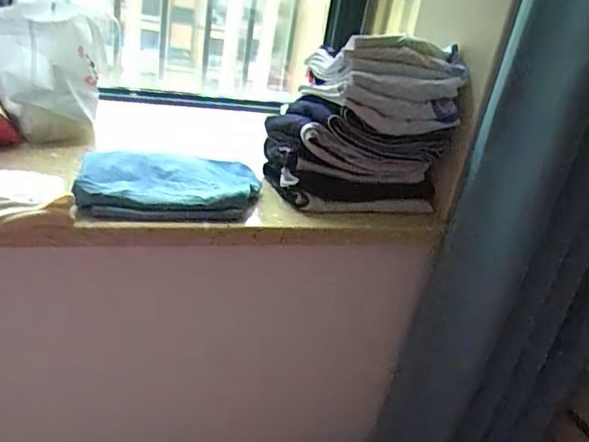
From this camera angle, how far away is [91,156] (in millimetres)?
920

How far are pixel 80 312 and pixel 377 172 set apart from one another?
0.552 metres

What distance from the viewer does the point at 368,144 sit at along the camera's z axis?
3.133 feet

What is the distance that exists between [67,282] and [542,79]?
0.781 metres

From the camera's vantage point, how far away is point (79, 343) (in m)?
0.855

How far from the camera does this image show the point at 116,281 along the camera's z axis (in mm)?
805

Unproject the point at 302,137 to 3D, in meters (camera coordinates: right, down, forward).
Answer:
(0.014, -0.144, 0.936)

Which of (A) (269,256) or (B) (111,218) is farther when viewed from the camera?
(A) (269,256)

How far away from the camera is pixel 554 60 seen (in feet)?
2.632

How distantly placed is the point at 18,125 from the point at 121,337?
0.466 meters

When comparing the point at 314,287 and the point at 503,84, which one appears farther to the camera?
the point at 314,287

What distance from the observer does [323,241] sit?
92.3 cm

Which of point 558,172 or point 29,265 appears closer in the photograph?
point 29,265

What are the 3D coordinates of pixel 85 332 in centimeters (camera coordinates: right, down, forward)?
(-32.7, 17.5, 84.9)

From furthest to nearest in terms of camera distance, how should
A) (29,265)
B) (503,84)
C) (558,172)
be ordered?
(558,172) > (503,84) > (29,265)

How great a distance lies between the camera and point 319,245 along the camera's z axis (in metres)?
0.921

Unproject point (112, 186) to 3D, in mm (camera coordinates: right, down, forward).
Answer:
(-278, -53, 829)

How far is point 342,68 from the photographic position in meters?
0.856

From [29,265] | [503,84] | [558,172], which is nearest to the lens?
[29,265]

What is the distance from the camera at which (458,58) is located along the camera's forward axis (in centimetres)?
90.5

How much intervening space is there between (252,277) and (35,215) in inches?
13.27

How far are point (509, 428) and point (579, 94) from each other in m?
0.714

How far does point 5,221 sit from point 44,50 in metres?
0.487
